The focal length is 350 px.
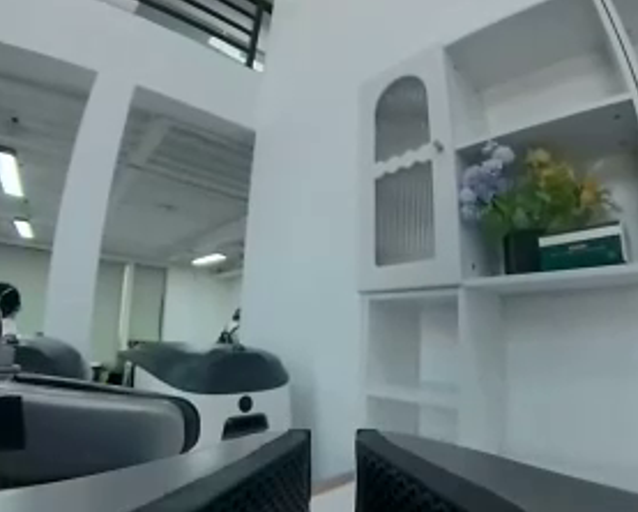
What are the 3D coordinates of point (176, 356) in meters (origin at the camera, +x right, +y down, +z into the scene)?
(-0.467, 0.325, 1.078)

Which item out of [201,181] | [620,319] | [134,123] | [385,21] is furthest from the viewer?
[201,181]

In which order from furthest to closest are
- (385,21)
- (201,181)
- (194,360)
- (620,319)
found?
1. (201,181)
2. (385,21)
3. (194,360)
4. (620,319)

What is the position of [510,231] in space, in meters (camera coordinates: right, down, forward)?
(0.436, -0.056, 0.726)

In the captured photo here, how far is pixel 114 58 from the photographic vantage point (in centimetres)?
157.7

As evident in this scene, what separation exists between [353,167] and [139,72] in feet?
4.318

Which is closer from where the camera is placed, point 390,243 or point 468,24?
point 390,243

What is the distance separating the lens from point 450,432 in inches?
34.32

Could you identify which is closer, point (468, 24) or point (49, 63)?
point (468, 24)

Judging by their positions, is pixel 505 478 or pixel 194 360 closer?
pixel 505 478

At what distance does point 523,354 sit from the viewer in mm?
776

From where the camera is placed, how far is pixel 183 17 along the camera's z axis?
6.929 feet

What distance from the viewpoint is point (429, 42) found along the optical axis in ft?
3.873

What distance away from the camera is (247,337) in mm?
1823

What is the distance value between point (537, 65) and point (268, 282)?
56.87 inches

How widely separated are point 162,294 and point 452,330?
246.75 inches

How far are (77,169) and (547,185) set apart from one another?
5.961ft

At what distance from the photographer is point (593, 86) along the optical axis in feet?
2.318

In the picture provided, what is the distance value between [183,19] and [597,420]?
9.894 feet

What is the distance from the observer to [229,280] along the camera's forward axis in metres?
6.228

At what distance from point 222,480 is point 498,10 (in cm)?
141.9

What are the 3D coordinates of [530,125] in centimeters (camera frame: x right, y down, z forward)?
(43.6, -27.2, 62.1)

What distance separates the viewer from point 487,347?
740mm
